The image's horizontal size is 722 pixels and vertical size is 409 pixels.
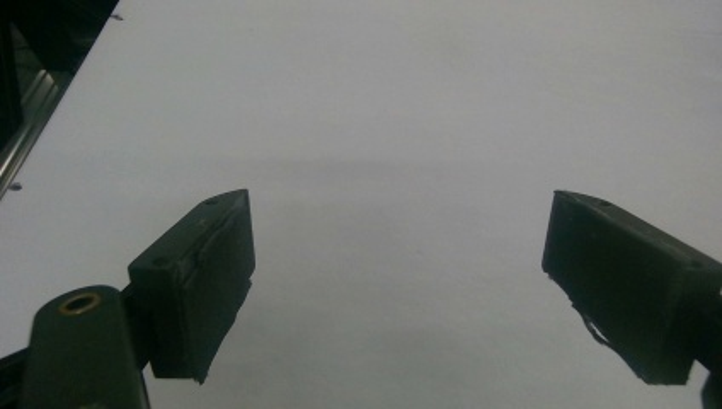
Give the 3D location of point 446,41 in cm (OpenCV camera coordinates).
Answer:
(5.5, -10.5, 23.8)

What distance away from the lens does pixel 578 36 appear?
0.262 metres

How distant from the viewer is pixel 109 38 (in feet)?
0.663

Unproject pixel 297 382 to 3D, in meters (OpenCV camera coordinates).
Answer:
(-0.020, 0.055, 0.114)

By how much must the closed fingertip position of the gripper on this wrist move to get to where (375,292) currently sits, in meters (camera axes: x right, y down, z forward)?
(-0.004, 0.024, 0.020)

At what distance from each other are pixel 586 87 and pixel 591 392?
0.181 metres

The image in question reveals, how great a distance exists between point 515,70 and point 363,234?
0.155 m

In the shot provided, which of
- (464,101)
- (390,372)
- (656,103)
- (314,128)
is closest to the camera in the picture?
(390,372)

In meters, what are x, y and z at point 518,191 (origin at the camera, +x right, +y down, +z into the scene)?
(0.072, -0.006, 0.170)

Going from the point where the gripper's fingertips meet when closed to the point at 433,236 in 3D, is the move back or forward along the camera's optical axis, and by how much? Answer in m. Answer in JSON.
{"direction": "forward", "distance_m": 0.037}

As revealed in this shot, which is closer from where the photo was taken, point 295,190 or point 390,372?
point 390,372

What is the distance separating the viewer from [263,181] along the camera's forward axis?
157 millimetres

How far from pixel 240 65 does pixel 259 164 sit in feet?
0.237

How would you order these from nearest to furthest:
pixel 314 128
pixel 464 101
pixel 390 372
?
pixel 390 372, pixel 314 128, pixel 464 101

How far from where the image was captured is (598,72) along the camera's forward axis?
23.8 cm

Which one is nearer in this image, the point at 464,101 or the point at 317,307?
the point at 317,307

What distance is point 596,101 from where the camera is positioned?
0.716 ft

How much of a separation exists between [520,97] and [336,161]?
11.9 cm

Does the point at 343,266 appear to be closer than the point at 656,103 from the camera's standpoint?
Yes

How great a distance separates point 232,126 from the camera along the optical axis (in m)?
0.174

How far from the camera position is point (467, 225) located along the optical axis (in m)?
0.155

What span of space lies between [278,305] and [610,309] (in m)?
0.096

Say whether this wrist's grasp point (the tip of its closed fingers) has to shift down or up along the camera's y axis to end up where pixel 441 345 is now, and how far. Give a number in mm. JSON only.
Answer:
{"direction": "down", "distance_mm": 40}

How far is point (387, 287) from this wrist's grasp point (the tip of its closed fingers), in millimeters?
32

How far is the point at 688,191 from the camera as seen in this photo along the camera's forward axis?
0.182 metres

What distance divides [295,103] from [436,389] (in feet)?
0.469

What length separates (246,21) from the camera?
226 millimetres
